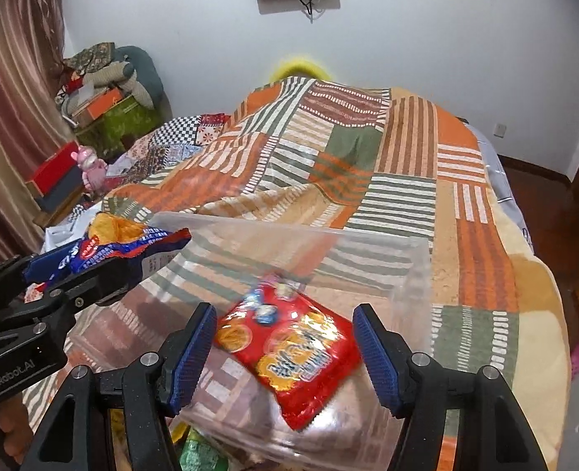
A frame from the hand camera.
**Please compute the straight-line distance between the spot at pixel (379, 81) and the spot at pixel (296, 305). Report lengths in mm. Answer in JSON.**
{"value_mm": 1368}

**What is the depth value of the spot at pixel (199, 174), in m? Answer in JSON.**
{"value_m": 0.427}

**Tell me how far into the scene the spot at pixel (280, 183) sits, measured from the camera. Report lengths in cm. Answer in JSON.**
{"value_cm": 42.7}

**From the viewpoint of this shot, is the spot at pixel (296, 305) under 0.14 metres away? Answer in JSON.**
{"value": false}

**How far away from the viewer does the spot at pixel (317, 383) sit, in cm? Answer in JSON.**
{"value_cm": 15.2}

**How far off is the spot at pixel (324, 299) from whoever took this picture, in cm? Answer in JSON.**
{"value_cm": 21.9}

